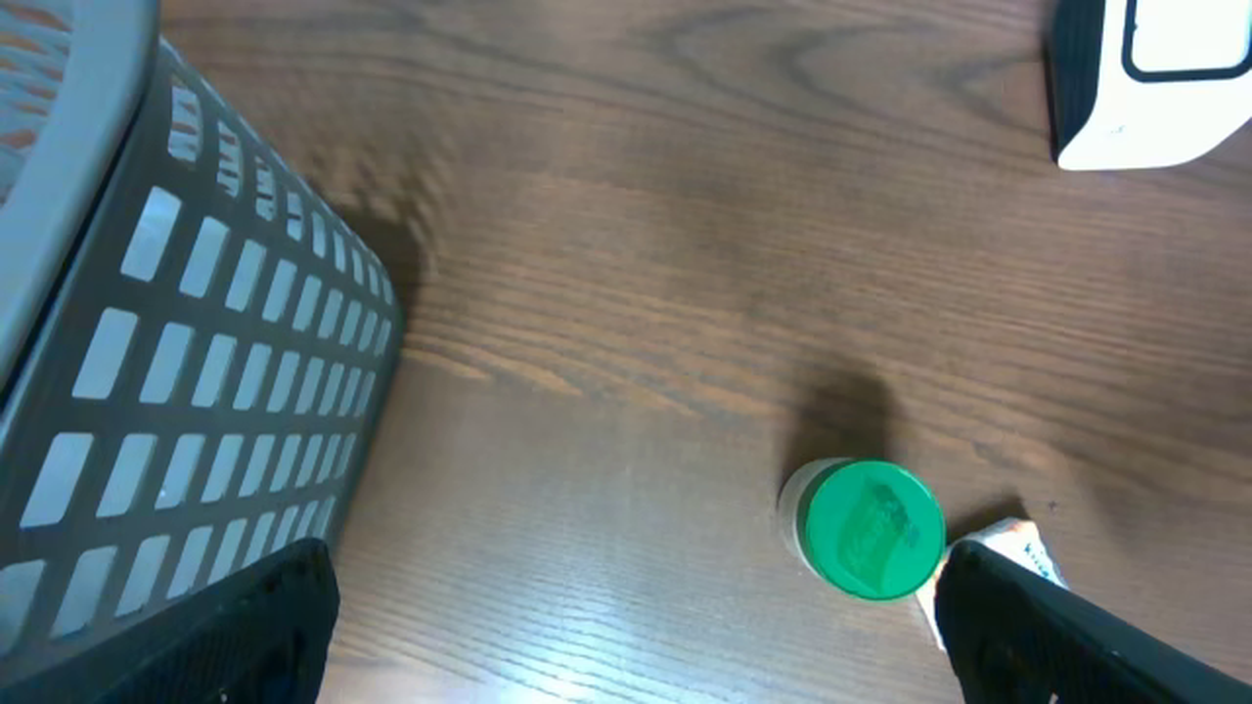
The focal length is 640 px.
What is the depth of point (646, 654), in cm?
37.7
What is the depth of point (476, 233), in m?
0.42
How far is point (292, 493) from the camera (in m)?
0.30
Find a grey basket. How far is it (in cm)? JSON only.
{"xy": [202, 323], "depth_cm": 20.7}
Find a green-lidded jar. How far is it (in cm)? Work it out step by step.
Location: (863, 528)
Endpoints: (862, 460), (862, 597)
Span in the image = 597 − 460 = 137 px
Actual span ≈ 6.4 cm
Depth = focal length × actual span / span in the image = 640 × 6.4 / 137 = 29.9 cm
